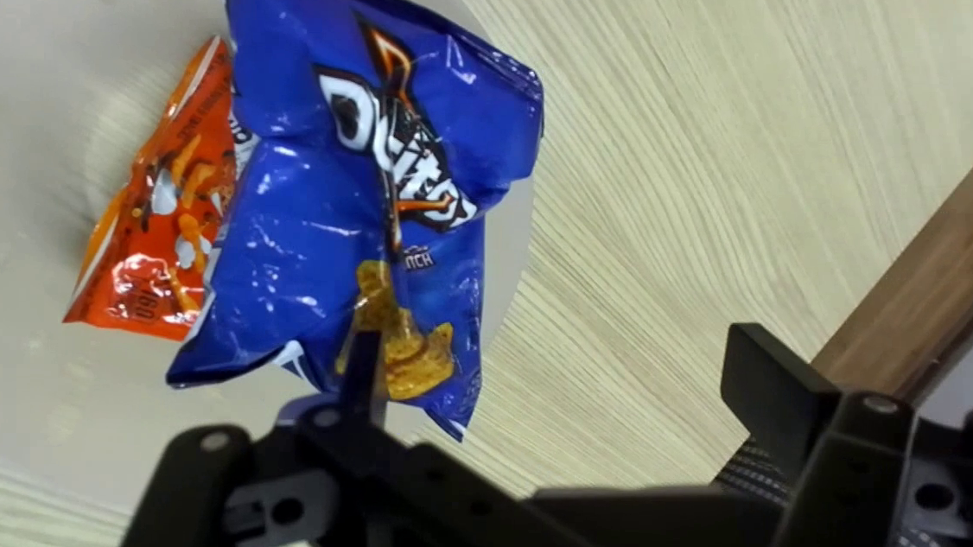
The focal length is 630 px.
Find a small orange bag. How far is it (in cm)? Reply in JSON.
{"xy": [155, 244], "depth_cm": 23.0}
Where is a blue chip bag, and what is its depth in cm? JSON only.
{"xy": [294, 235], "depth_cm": 18.9}
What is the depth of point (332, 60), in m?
0.165
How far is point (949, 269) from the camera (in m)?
2.212
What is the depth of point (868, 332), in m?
2.132
